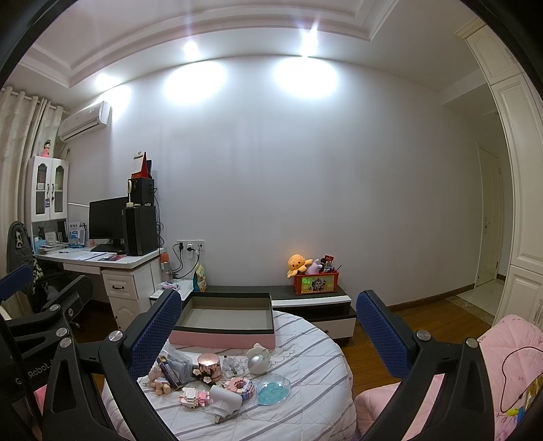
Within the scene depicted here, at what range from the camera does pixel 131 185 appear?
4.171 ft

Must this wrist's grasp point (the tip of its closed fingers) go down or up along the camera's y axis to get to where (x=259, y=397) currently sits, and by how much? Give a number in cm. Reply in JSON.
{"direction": "down", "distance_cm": 26.4}

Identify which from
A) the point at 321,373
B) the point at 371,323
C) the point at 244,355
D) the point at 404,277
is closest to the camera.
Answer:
the point at 371,323

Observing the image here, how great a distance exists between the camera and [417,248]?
167.7 cm

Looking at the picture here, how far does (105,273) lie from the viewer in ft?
3.550

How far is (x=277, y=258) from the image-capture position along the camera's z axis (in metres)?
1.647

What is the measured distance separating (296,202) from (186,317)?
4.058ft

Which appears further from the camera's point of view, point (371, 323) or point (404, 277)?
point (404, 277)

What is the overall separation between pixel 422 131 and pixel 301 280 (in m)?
1.972

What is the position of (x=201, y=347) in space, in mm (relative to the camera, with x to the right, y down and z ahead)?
(-166, 287, 446)

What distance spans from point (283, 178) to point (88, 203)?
1972 millimetres

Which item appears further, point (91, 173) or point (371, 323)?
point (91, 173)

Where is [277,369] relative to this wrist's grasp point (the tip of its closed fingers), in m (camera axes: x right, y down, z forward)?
(0.020, 0.255, 0.248)

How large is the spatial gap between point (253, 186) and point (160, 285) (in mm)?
1054

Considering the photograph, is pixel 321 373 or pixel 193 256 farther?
pixel 193 256

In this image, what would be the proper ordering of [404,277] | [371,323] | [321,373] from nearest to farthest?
[371,323] < [321,373] < [404,277]

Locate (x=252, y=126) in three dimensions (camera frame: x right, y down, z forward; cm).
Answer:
(-12.4, -85.6, 153.9)

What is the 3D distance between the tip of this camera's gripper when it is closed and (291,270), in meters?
1.426

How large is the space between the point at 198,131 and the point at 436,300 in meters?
3.027

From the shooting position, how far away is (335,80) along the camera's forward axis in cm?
150.6

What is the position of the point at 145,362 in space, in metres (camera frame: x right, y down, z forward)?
(-0.052, 0.055, 0.064)

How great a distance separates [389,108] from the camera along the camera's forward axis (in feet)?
5.044

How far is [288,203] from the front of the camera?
5.266 feet

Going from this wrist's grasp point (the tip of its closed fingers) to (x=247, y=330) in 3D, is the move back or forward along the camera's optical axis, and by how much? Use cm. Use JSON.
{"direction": "forward", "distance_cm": 32.2}

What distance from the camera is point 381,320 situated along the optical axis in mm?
80

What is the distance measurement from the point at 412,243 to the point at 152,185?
236.6 centimetres

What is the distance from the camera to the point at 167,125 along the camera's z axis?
59.56 inches
